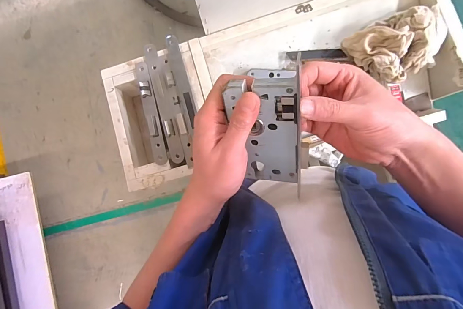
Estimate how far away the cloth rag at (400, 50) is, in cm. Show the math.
Edge pixels: (353, 62), (442, 15)
Real span ≈ 15.4 cm
Apparent span = sqrt((442 - 353)^2 + (62 - 15)^2) = 101 px
Focal length ≈ 280 px
Distance from the camera = focal length * real span / apparent span = 280 * 15.4 / 101 = 42.7 cm
